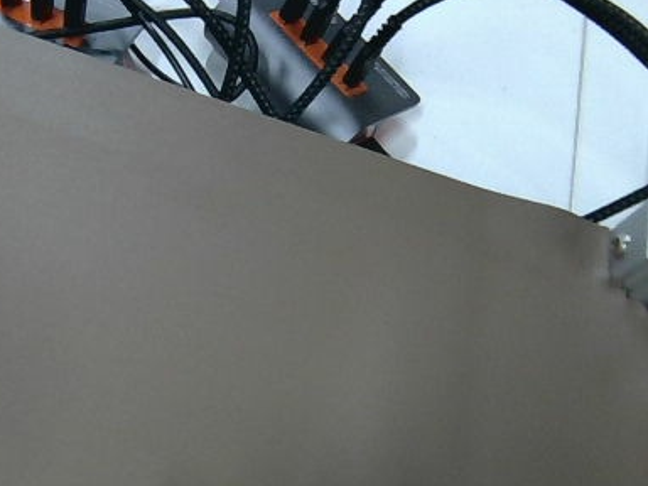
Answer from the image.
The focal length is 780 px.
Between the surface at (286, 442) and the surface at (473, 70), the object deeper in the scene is the surface at (473, 70).
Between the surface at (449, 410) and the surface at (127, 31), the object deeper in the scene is the surface at (127, 31).
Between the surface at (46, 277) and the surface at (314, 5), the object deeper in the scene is the surface at (314, 5).
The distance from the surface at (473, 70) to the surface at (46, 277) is 12.3 inches.
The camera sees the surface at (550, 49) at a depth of 19.1 inches.
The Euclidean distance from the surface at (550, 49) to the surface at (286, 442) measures 14.0 inches.
